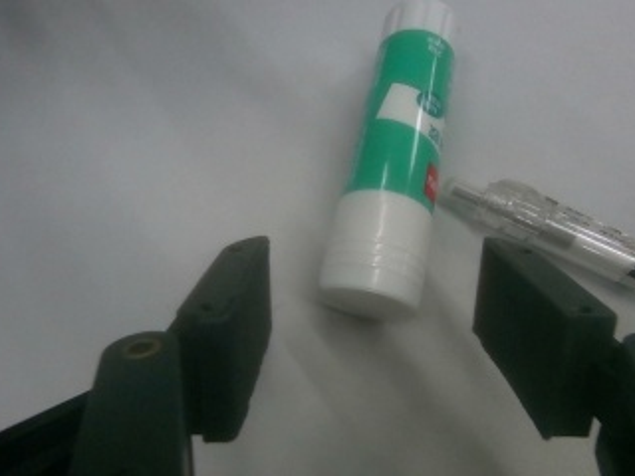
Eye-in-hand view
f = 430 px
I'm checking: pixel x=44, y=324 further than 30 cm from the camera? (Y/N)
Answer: N
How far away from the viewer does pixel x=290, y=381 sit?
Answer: ~11.4 cm
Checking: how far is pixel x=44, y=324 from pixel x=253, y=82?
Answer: ~10.0 cm
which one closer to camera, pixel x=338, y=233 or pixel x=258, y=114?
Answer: pixel x=338, y=233
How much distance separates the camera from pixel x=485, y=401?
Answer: ~11.0 cm
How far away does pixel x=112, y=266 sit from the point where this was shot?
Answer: ~12.9 cm
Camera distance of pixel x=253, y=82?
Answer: ~15.3 cm
